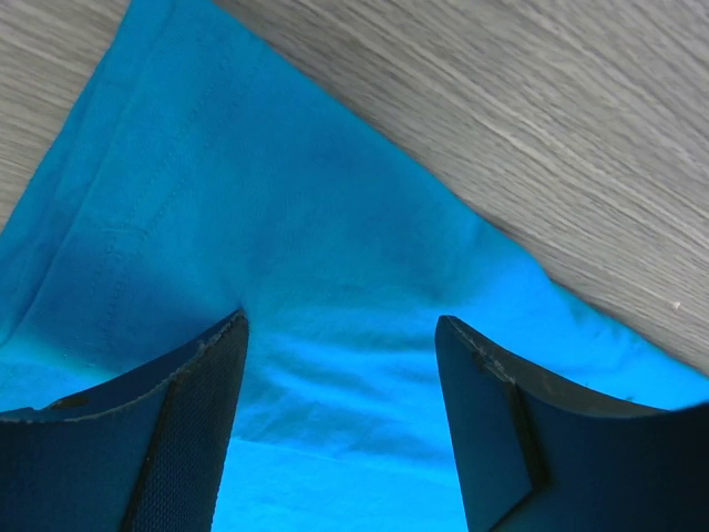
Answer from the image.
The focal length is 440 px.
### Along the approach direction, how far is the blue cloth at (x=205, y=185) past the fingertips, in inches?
Approximately 0.7 inches

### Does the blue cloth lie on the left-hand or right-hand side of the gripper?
Left

